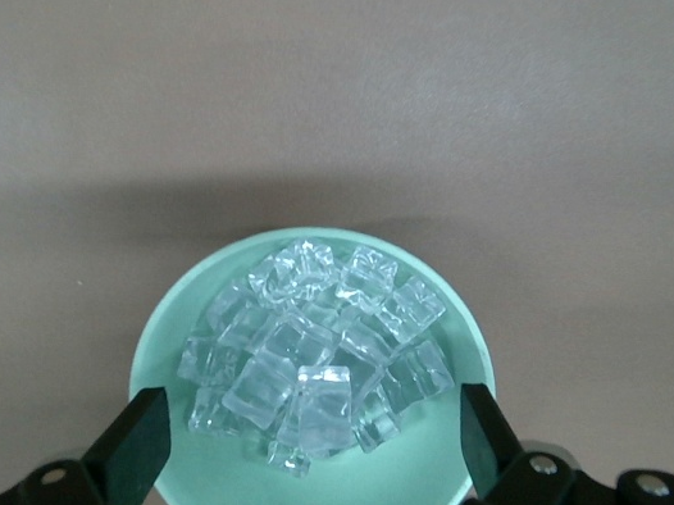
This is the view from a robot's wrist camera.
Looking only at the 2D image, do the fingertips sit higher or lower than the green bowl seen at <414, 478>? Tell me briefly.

In the 2D image, the fingertips appear higher than the green bowl seen at <414, 478>.

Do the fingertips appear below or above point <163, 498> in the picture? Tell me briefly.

The fingertips appear above point <163, 498> in the picture.

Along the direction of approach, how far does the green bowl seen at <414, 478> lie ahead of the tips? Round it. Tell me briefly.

Around 3 cm forward.

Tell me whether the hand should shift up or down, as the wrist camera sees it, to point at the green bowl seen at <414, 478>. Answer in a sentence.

Camera frame says down.

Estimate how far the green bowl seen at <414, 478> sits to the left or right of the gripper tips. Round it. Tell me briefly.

Looks like 4 cm right.

